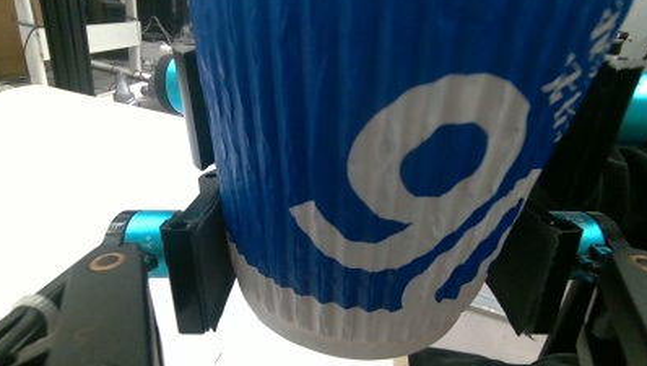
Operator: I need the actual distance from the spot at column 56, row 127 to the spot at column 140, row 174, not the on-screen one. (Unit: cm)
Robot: 15.9
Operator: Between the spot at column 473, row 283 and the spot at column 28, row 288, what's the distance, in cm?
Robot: 28.3
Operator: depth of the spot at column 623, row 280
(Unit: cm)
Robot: 6.3
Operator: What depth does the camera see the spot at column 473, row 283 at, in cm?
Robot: 7.5
